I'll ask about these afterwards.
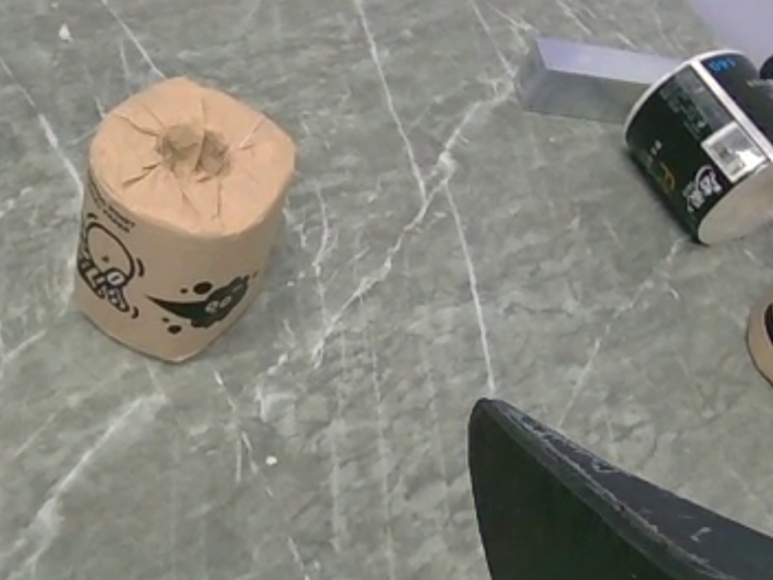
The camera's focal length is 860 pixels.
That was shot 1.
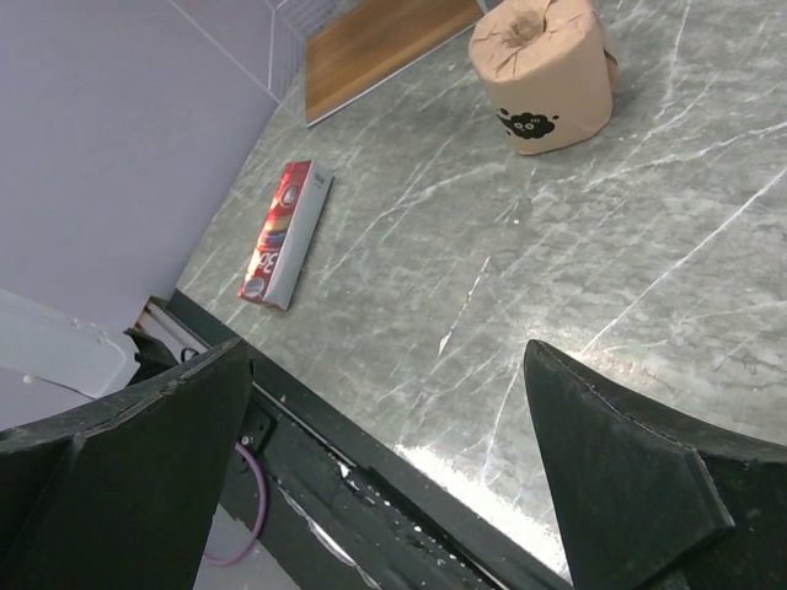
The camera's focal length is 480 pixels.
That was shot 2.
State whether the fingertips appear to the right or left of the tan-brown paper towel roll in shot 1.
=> right
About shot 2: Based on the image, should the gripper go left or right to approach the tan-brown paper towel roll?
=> right
